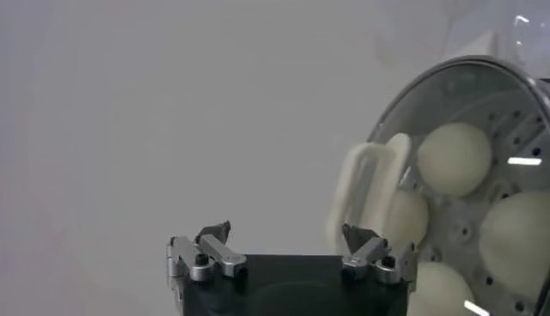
Query: Please tell me the depth of the point at (154, 104) as seen from the camera.
Result: around 58.4 cm
Query: Tell me how far into the scene the point at (317, 182) sits, measured from the camera.
Result: around 61.5 cm
Query: I'd like the distance from the camera to the point at (25, 190).
Result: around 57.1 cm
Query: camera to the point at (233, 40) distance pls
Result: around 59.4 cm
Query: Which has the lower depth value, the point at (315, 80) or the point at (222, 288)?
Result: the point at (222, 288)
Query: What's the distance to the point at (498, 44) from the camera position?
Result: around 57.0 cm
